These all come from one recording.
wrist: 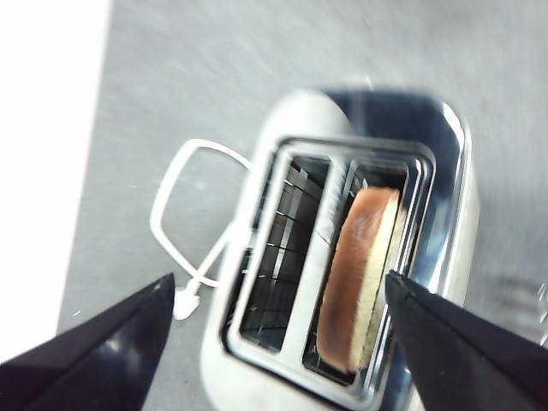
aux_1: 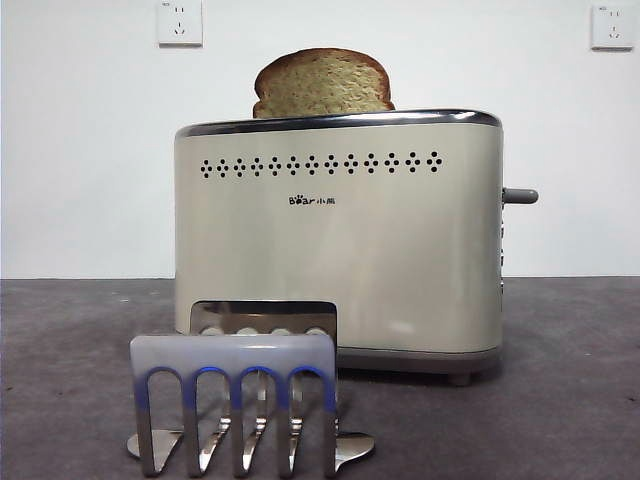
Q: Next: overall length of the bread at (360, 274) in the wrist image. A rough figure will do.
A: Around 11 centimeters
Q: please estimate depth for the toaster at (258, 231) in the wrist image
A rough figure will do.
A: Around 29 centimeters
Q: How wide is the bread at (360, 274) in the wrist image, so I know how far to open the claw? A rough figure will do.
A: Around 3 centimeters
